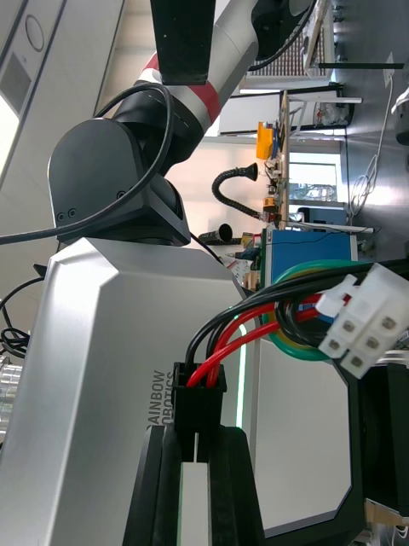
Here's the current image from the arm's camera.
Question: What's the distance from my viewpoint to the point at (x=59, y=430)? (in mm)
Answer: 195

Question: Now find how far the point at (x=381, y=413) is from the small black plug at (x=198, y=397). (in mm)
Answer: 316

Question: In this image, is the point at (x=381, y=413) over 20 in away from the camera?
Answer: no

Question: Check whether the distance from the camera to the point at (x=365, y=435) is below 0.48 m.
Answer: yes

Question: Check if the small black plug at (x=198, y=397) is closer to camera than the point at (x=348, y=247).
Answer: yes

